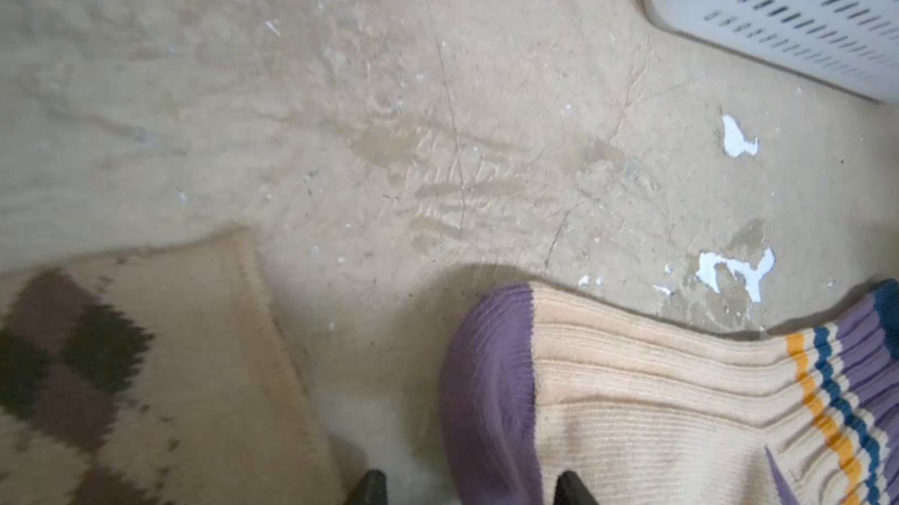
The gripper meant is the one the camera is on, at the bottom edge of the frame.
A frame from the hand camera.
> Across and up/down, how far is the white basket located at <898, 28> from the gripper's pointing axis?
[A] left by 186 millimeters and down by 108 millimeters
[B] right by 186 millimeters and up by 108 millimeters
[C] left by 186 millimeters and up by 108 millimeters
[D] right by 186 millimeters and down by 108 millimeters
B
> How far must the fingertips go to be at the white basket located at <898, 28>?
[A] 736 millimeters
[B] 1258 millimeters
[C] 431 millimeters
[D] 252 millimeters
D
